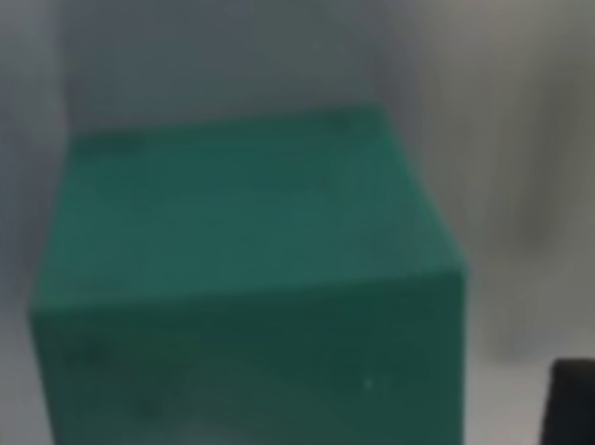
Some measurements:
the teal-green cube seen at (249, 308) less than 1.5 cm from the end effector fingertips No.
